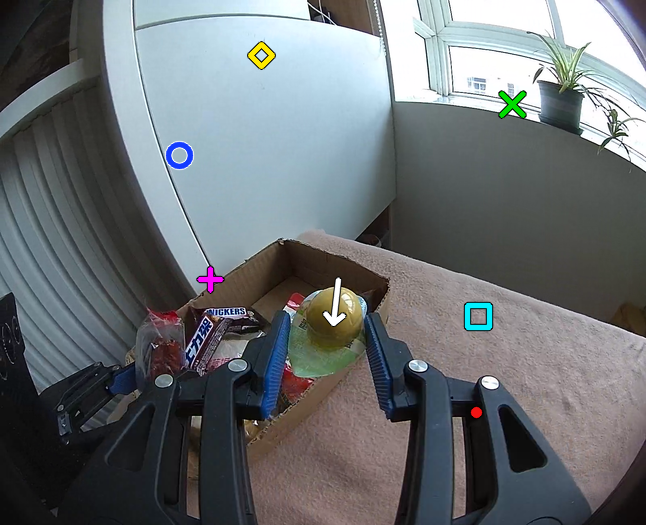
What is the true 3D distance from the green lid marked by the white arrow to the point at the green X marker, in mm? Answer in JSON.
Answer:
{"estimate_mm": 1422}
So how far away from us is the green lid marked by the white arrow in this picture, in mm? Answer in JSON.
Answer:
{"estimate_mm": 102}
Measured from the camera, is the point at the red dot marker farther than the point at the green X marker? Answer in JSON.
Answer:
{"estimate": false}
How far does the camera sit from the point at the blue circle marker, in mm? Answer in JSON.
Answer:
{"estimate_mm": 233}
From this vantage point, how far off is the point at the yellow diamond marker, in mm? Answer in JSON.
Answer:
{"estimate_mm": 261}
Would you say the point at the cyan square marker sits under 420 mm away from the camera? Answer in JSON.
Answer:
{"estimate": true}
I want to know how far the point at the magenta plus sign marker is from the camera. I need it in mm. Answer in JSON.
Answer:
{"estimate_mm": 310}
